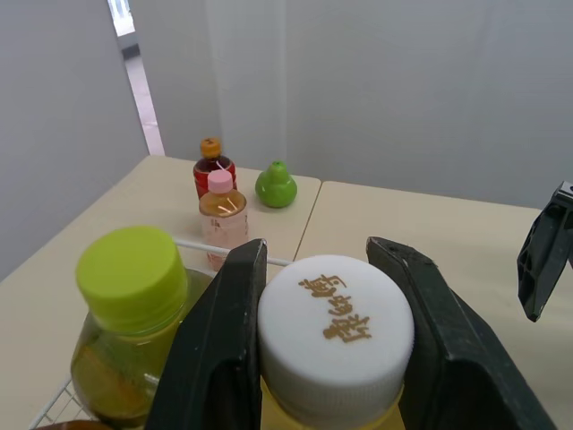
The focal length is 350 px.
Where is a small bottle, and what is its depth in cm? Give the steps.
Position in the image: (224, 205)
Opposite edges: (220, 170), (225, 248)
Size in the image = √((225 − 220)² + (248 − 170)²) = 78 px
Actual size ≈ 10.1 cm
Depth = focal length × actual size / size in the image = 350 × 10.1 / 78 = 45.3 cm
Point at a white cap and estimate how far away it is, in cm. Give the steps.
Position in the image: (337, 322)
Opposite edges: (260, 342), (412, 342)
Size in the image = 412 − 260 = 152 px
Actual size ≈ 2.8 cm
Depth = focal length × actual size / size in the image = 350 × 2.8 / 152 = 6.4 cm
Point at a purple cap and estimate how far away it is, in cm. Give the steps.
Position in the image: (219, 179)
Opposite edges: (208, 181), (232, 181)
Size in the image = 232 − 208 = 24 px
Actual size ≈ 2.9 cm
Depth = focal length × actual size / size in the image = 350 × 2.9 / 24 = 42.3 cm
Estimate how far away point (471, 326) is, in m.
0.061
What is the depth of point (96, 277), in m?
0.094
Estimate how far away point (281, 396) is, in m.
0.067
